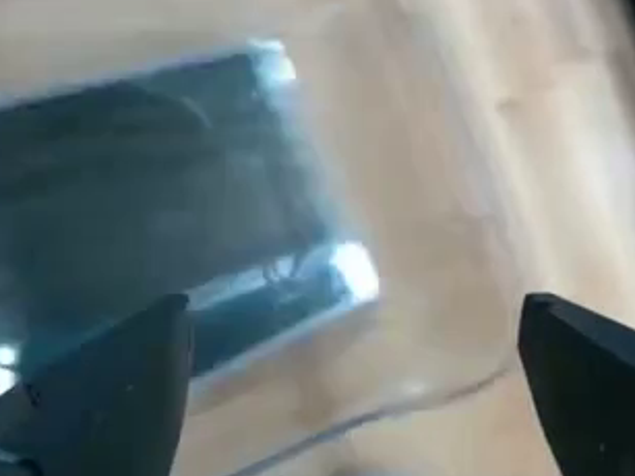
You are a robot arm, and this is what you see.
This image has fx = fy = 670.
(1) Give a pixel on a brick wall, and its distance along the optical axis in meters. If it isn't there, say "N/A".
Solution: N/A
(2) Can you measure the dark case at <98, 241> to the spot at pixel <559, 243>? (in meters) No need to be exact. If it isn't there, say "N/A".
Solution: 0.22m
(3) Estimate the camera's range to the spot at pixel <418, 203>. (in meters) No need to be exact.
Solution: 0.32m
